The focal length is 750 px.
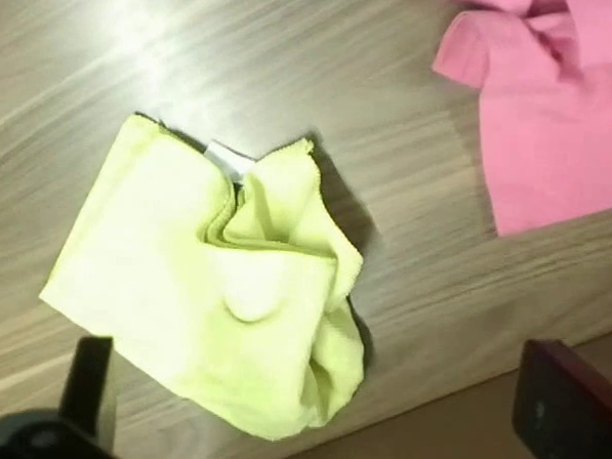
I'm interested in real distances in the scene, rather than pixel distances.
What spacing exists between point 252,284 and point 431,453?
146mm

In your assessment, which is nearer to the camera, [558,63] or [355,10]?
[558,63]

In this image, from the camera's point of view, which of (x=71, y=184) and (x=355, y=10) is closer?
(x=355, y=10)

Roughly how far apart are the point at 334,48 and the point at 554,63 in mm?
121

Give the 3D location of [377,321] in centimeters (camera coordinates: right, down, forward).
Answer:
(4.6, 6.1, 51.0)

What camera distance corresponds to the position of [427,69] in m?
0.465

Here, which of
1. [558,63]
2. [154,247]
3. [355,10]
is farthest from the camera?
[154,247]

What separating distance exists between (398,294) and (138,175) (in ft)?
0.612

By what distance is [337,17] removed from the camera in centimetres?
46.1

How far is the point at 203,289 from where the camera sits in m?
0.507

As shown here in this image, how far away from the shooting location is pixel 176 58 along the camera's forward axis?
47.6cm

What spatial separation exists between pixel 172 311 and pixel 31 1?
227 millimetres

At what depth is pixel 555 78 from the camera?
1.401 feet

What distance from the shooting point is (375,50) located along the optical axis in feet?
1.523

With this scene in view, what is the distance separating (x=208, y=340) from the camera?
0.510 m

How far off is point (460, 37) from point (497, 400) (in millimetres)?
218

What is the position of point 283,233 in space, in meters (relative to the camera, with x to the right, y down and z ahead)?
(-0.015, 0.002, 0.480)

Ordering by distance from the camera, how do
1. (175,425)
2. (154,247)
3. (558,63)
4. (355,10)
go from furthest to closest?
(175,425), (154,247), (355,10), (558,63)

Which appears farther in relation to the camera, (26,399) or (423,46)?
(26,399)

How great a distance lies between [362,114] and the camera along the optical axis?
47.5cm

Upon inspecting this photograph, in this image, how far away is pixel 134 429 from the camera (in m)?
0.553

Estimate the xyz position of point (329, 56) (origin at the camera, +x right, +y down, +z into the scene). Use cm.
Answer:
(1.3, -10.4, 46.8)

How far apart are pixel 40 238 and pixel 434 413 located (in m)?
0.295
